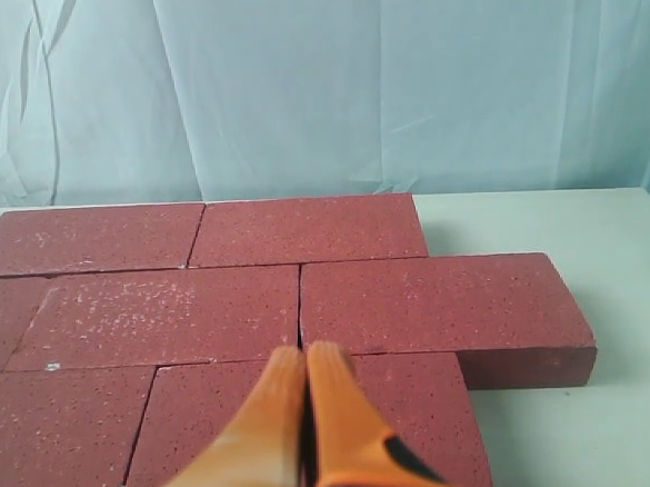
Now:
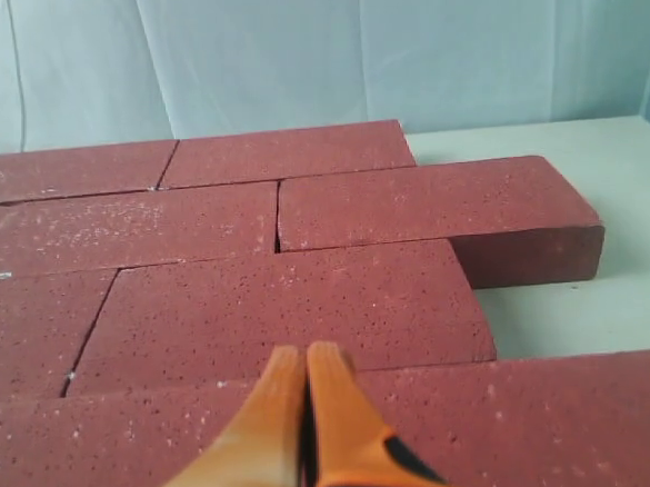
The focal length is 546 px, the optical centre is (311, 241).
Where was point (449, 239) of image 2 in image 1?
[456, 354]
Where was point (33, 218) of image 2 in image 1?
[74, 296]
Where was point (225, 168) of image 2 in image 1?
[249, 245]
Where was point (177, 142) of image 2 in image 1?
[203, 208]
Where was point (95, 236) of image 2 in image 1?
[132, 323]
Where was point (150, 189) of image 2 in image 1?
[181, 267]
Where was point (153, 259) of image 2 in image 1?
[188, 357]
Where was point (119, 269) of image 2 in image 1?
[157, 367]
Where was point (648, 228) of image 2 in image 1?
[639, 329]
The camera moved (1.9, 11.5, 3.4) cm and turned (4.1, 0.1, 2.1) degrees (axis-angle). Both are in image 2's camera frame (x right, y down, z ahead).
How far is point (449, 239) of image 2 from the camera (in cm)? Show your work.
In image 1: (456, 354)
Lens distortion: small
Corrected for the turn = (456, 354) rotated by (-4.1, -0.1, -2.1) degrees = (462, 390)
Shift in y = 390 − 239 = 151 px
Pixels from centre = 390 − 241 = 149 px
Depth = (focal length × move down − pixels from centre × move ahead) ÷ shift = (546 × 11.5 − 149 × 3.4) ÷ 151 = (6279 − 506.6) ÷ 151 = 5772.4 ÷ 151 = 38.2 cm
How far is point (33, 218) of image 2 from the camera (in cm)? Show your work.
In image 1: (74, 296)
Lens distortion: small
Corrected for the turn = (74, 296) rotated by (-4.1, -0.1, -2.1) degrees = (73, 345)
Shift in y = 345 − 218 = 127 px
Pixels from centre = 345 − 241 = 104 px
Depth = (focal length × move down − pixels from centre × move ahead) ÷ shift = (546 × 11.5 − 104 × 3.4) ÷ 127 = (6279 − 353.6) ÷ 127 = 5925.4 ÷ 127 = 46.7 cm
